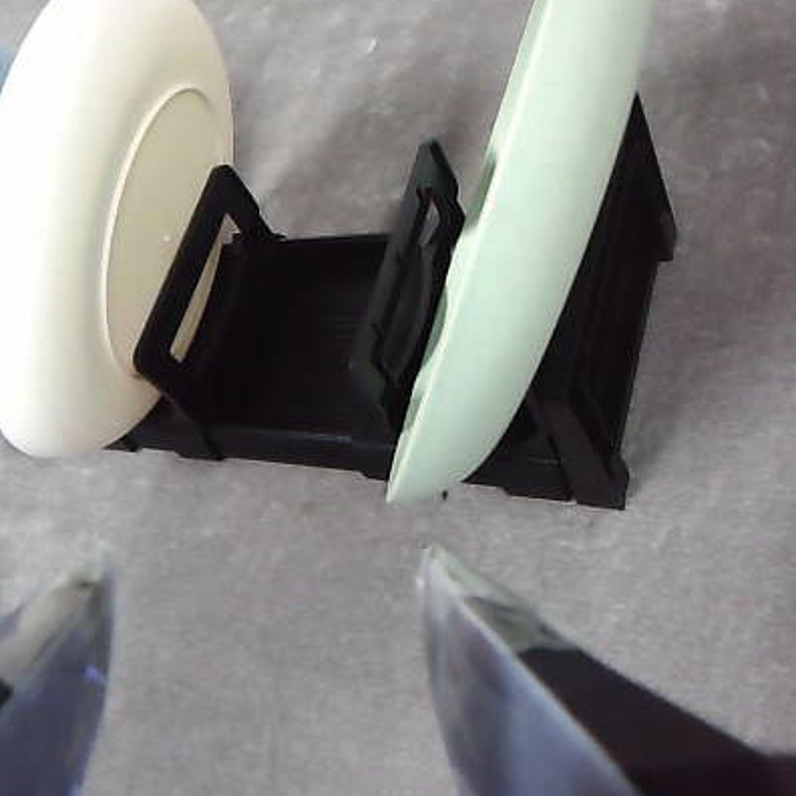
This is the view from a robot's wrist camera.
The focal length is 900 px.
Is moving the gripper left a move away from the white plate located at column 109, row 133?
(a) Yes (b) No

b

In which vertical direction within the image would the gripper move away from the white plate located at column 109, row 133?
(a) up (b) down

b

